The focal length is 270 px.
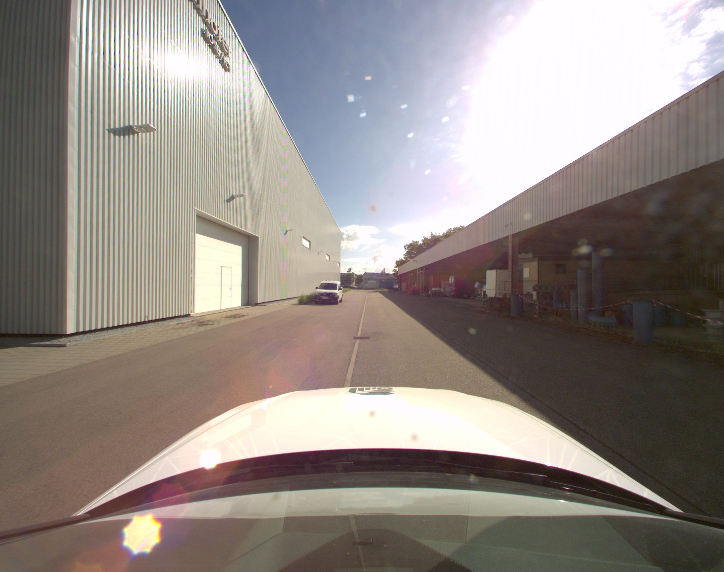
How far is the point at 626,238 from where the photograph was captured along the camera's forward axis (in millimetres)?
19253

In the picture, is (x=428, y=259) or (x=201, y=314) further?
(x=428, y=259)

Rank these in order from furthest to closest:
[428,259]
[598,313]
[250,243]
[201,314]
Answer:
1. [428,259]
2. [250,243]
3. [201,314]
4. [598,313]

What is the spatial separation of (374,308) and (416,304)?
3965mm

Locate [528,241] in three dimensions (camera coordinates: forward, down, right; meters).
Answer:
(22.91, -3.60, 13.62)

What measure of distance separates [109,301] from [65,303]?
3.34ft

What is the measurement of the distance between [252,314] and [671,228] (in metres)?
21.2

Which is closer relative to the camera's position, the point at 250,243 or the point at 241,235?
the point at 241,235

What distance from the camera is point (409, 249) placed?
73345 millimetres

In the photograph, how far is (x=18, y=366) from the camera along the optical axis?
177 inches

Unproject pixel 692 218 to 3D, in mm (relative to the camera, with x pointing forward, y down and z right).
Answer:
(13893, -3352, 16693)

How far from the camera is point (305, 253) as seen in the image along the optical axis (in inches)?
1194

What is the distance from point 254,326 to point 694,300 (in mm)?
15074

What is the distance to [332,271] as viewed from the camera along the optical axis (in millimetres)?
52149

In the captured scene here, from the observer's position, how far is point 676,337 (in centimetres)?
668

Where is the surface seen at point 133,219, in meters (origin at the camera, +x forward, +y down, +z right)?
(8.16, -1.94, -7.04)

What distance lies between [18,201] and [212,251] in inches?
277

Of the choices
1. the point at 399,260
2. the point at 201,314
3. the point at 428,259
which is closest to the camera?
the point at 201,314

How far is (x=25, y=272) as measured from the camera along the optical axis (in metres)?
6.51

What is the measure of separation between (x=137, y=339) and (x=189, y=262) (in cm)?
475

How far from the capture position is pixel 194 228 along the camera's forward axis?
1106 centimetres

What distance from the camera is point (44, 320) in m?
6.52
